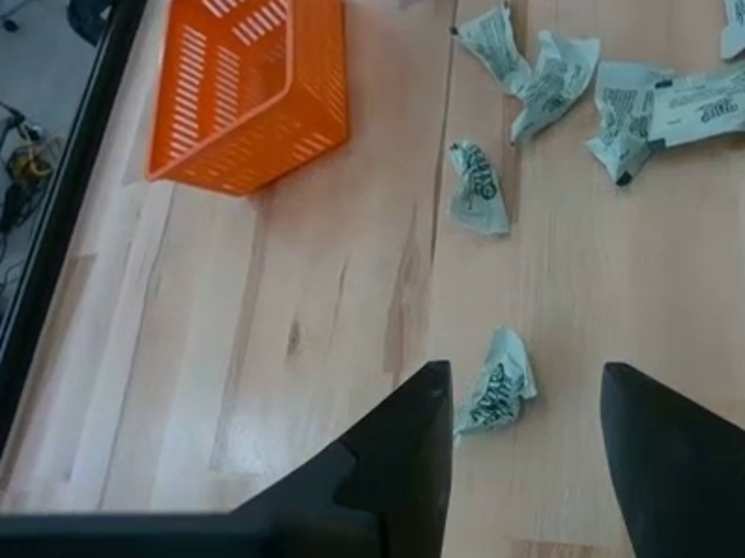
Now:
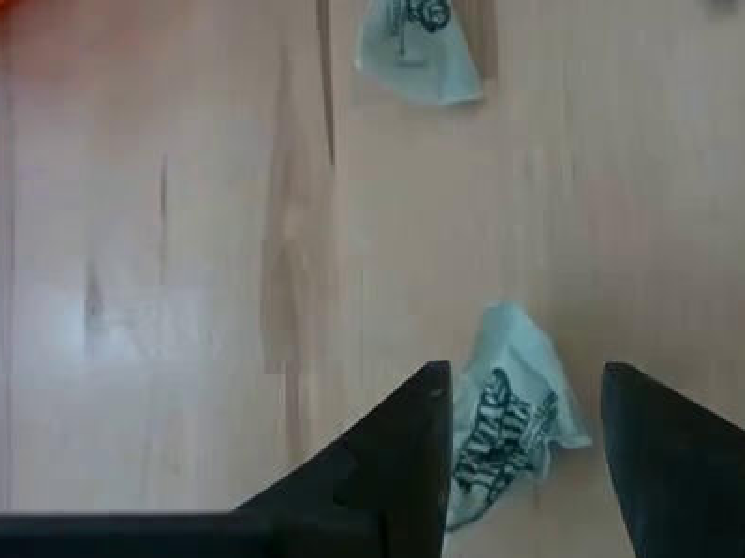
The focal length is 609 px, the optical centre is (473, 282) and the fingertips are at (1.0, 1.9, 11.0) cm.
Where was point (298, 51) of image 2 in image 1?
[422, 207]
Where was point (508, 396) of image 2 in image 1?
[503, 376]
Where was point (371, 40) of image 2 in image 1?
[455, 202]
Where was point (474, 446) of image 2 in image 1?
[483, 403]
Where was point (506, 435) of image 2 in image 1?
[500, 397]
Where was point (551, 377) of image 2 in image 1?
[523, 365]
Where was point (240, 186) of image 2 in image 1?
[382, 276]
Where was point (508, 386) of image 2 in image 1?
[503, 371]
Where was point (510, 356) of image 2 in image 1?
[506, 357]
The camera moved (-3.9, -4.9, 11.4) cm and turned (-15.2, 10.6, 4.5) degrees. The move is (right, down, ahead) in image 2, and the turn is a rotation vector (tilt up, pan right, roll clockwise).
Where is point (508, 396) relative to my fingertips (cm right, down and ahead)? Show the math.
Same point in image 1: (503, 376)
Lens distortion: small
Corrected for the turn = (503, 376) rotated by (15.2, -10.6, -4.5) degrees = (390, 215)
Shift in y = 215 - 396 = -181 px
Pixels from centre = 215 - 282 = -67 px
Depth = (focal length * move down - pixels from centre * move ahead) / shift = (609 * (-4.9) - (-67) * 11.4) / (-181) = (-2984.1 - (-763.8)) / (-181) = -2220.3 / (-181) = 12.3 cm
Right of the camera = (x - centre x) * depth / focal length = (508 - 473) * 12.3 / 609 = 0.7 cm
Down from the camera = (y - centre y) * depth / focal length = (396 - 282) * 12.3 / 609 = 2.3 cm
From the fingertips = (right, down, depth) - fingertips = (0.7, 2.3, 12.3) - (1.0, 1.9, 11.0) = (-0.3, 0.4, 1.3) cm
Would the fingertips close on that exact spot? maybe
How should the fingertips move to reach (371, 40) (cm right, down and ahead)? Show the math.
Same point in image 1: (455, 202)
Lens distortion: small
Corrected for the turn = (455, 202) rotated by (15.2, -10.6, -4.5) degrees = (320, 29)
Shift in x = 320 - 371 = -51 px
Pixels from centre = 320 - 473 = -153 px
Depth = (focal length * move right - pixels from centre * move ahead) / shift = (609 * (-3.9) - (-153) * 11.4) / (-51) = (-2375.1 - (-1744.2)) / (-51) = -630.9 / (-51) = 12.4 cm
Right of the camera = (x - centre x) * depth / focal length = (371 - 473) * 12.4 / 609 = -2.1 cm
Down from the camera = (y - centre y) * depth / focal length = (40 - 282) * 12.4 / 609 = -4.9 cm
From the fingertips = (right, down, depth) - fingertips = (-2.1, -4.9, 12.4) - (1.0, 1.9, 11.0) = (-3.1, -6.8, 1.4) cm
Would the fingertips close on that exact spot? no
